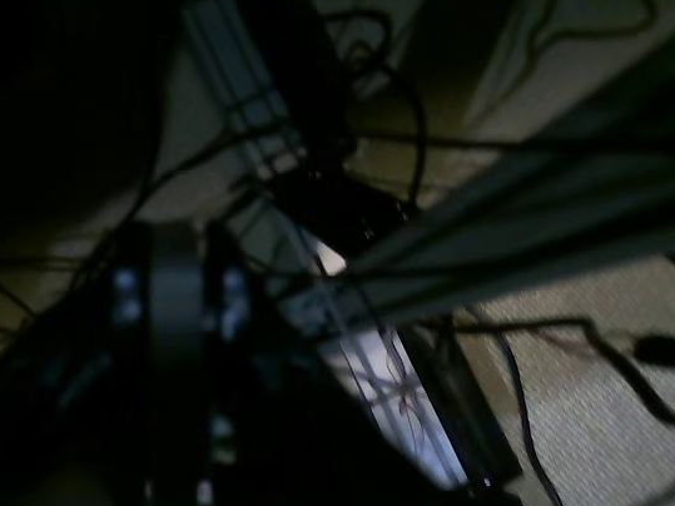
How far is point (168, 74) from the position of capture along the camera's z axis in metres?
0.762

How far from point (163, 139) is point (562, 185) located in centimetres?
55.4

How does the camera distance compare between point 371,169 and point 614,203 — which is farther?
point 371,169

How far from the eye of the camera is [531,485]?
2.562ft

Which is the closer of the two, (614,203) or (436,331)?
(614,203)

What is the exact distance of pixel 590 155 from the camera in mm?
261

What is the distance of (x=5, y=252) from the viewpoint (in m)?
0.682

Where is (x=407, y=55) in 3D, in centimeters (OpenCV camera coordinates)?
(7.1, -22.2, 83.2)

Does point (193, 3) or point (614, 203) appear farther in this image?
point (193, 3)

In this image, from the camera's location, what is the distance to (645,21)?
896 mm

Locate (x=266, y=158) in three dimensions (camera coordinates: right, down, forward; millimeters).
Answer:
(-83, -105, 773)

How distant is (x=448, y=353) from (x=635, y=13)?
46.7 cm

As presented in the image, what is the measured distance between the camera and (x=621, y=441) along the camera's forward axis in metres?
0.802

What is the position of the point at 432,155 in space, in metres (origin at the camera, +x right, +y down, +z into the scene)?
(0.099, -0.107, 0.826)

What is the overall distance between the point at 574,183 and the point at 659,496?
64.7cm

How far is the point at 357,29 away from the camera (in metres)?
0.828

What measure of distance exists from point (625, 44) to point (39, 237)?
0.694 meters

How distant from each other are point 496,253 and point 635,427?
0.566m

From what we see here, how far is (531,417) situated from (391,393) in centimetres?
17.7

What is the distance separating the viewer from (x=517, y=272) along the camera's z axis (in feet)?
1.062

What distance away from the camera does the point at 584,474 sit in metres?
0.787
